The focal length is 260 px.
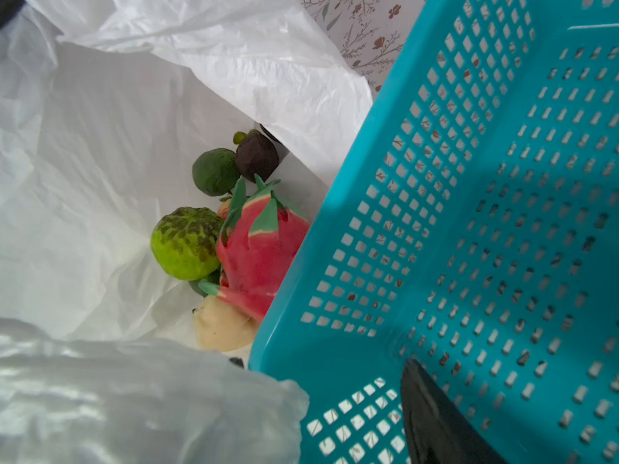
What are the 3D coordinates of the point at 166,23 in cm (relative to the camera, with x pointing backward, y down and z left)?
(-12.5, -9.4, 6.8)

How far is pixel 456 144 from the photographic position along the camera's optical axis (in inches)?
7.17

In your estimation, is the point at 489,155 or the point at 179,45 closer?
the point at 179,45

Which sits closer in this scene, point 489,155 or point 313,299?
point 313,299

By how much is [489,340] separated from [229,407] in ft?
0.580

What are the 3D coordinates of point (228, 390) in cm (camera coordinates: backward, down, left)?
(-7.7, 4.2, 2.3)

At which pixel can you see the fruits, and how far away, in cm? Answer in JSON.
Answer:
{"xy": [235, 241], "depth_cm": 23.3}

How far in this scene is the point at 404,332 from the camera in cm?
20.6

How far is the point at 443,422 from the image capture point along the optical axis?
60 mm

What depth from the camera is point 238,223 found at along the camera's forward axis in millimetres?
252

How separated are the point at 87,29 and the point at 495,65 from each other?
243 millimetres

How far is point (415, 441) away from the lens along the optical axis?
67 mm

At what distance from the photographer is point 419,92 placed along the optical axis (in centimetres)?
15.5

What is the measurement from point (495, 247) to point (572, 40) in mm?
154

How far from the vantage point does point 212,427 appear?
2.57 inches

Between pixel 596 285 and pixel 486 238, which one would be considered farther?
pixel 486 238

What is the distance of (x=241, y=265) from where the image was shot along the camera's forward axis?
0.225 metres

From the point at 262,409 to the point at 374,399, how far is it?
99 millimetres
